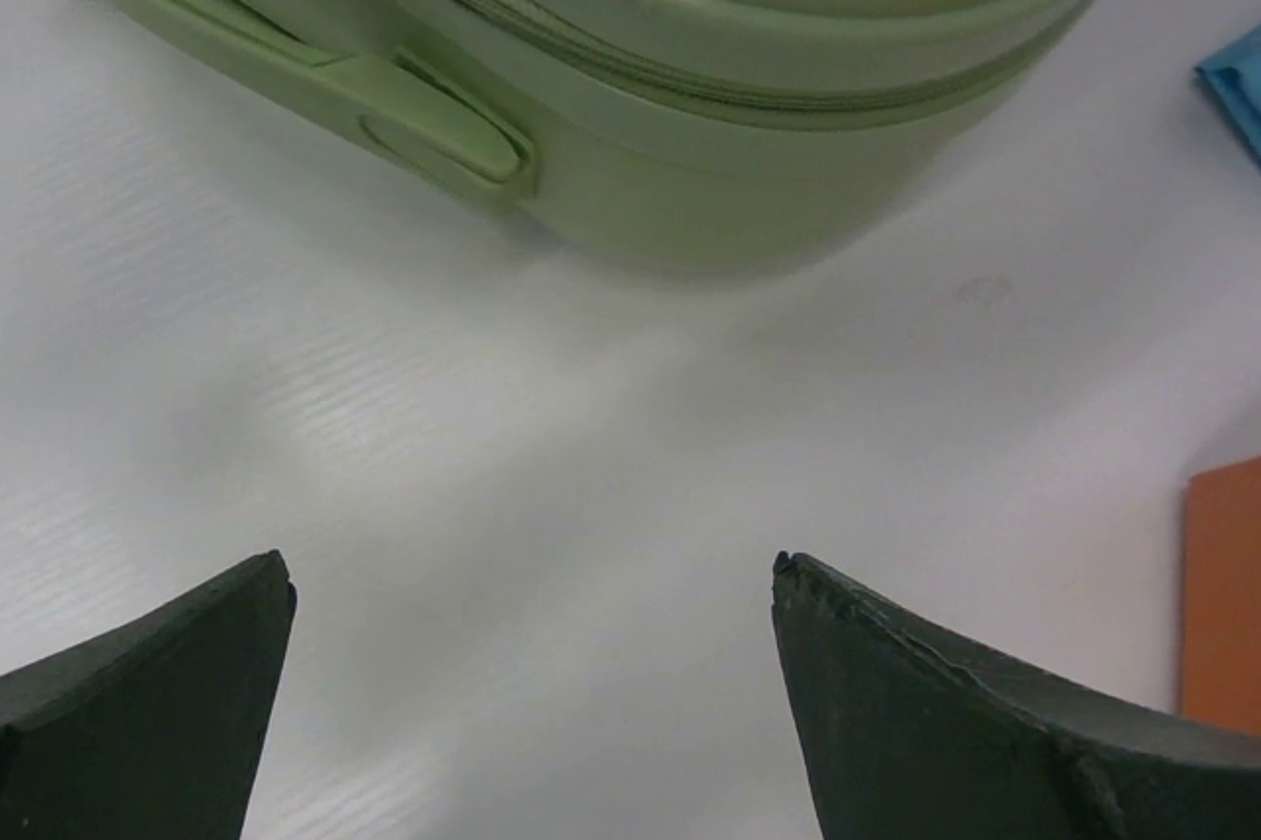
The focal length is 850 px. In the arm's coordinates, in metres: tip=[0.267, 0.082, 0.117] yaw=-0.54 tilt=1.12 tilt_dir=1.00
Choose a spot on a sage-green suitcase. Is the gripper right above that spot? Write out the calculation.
Sage-green suitcase: at (705, 132)
Where the gripper would land: (510, 616)
Offset right in the picture ≈ 0.036 m
Offset up in the picture ≈ 0.087 m
Picture right, in the arm's axes = (cos(yaw), sin(yaw)) = (cos(-0.54), sin(-0.54)) = (0.858, -0.514)
Picture up, in the arm's axes = (-sin(yaw), cos(yaw)) = (0.514, 0.858)
Move = offset right × picture right + offset up × picture up = 0.036 × (0.858, -0.514) + 0.087 × (0.514, 0.858) = (0.076, 0.056) m
New position = tip + move = (0.267, 0.082) + (0.076, 0.056) = (0.343, 0.138) m
Length of the move = √(0.076² + 0.056²) = 0.094 m
Lined up (within 0.02 m)? 0.094 ≥ 0.02, so no
